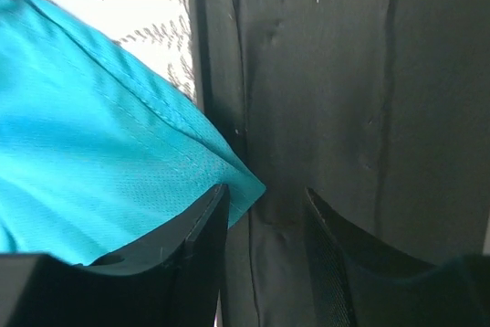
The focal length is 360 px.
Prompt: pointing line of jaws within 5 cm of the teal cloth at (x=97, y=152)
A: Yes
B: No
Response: B: No

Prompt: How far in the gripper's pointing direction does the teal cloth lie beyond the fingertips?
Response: 1.9 cm

